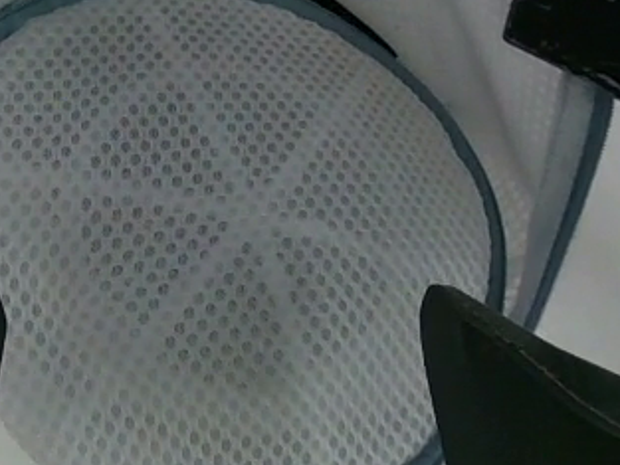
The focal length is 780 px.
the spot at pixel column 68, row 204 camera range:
0.174 metres
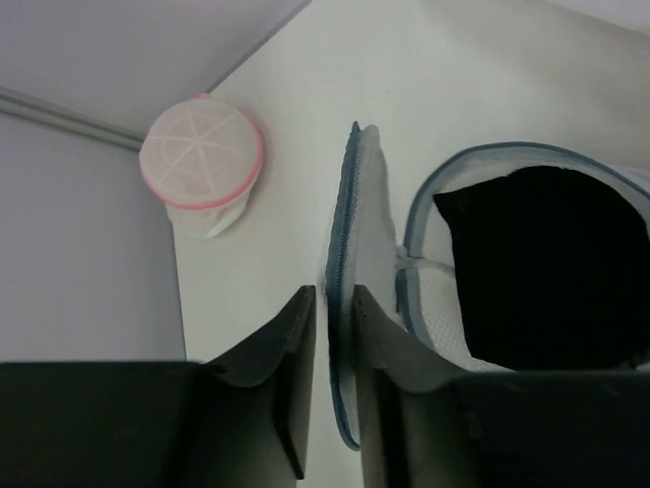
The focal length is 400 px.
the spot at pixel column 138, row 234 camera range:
0.711 metres
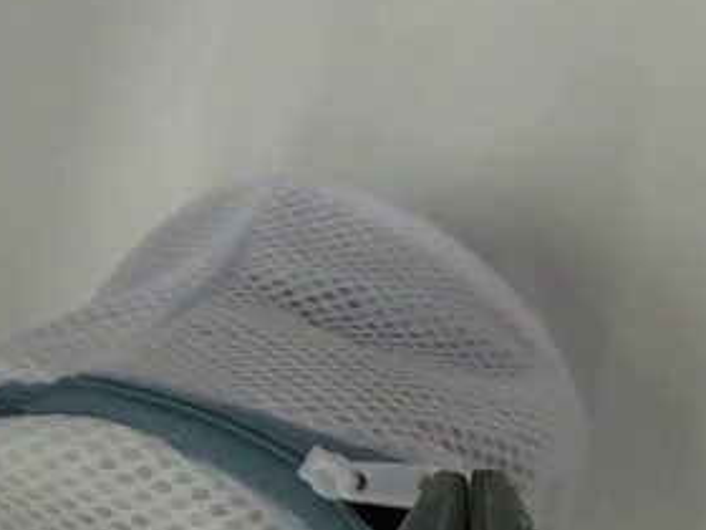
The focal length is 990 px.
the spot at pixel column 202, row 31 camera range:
0.427 metres
